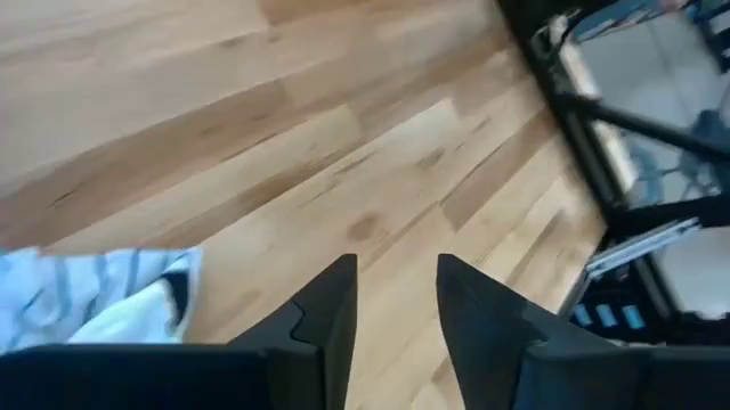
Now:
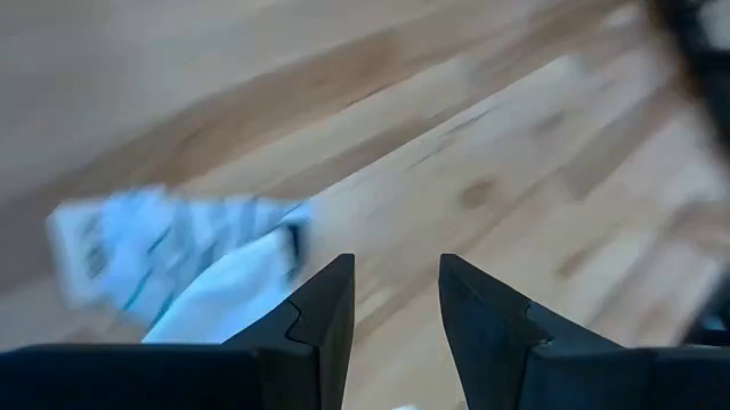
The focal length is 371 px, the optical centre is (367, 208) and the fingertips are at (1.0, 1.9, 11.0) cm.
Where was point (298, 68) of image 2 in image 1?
[188, 120]
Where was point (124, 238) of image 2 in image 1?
out of view
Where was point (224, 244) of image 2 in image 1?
[106, 296]
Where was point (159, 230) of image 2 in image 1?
[34, 289]
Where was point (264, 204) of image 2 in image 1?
[147, 256]
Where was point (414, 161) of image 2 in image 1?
[303, 202]
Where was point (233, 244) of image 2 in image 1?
[120, 294]
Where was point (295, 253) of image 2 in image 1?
[178, 304]
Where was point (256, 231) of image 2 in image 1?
[138, 283]
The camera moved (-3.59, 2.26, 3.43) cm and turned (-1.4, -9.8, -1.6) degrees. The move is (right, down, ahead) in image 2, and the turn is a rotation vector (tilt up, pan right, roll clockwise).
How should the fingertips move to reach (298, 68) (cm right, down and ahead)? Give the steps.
In image 1: (188, 120)
Lens distortion: small
Without the rotation = (188, 120) rotated by (1.4, 9.8, 1.6) degrees = (263, 112)
Disparity in y = 112 - 68 = 44 px
Pixels from centre = 112 - 208 = -96 px
Depth = (focal length * move down - pixels from centre * move ahead) / disparity = (371 * 2.26 - (-96) * 3.43) / 44 = (838.46 - (-329.28)) / 44 = 1167.74 / 44 = 26.5 cm
Right of the camera = (x - centre x) * depth / focal length = (298 - 367) * 26.5 / 371 = -4.9 cm
Down from the camera = (y - centre y) * depth / focal length = (68 - 208) * 26.5 / 371 = -10.0 cm
From the fingertips = (right, down, depth) - fingertips = (-4.9, -10.0, 26.5) - (1.0, 1.9, 11.0) = (-5.9, -11.9, 15.5) cm
Between the fingers? no
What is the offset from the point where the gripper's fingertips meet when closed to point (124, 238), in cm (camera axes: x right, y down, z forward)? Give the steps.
In image 1: out of view, so can't triangulate
Depth by eye ≈ 19.1 cm
Right of the camera ≈ -12.7 cm
Down from the camera ≈ 1.6 cm
From the fingertips = (right, down, depth) - fingertips = (-12.7, 1.6, 19.1) - (1.0, 1.9, 11.0) = (-13.7, -0.3, 8.1) cm
Between the fingers? no
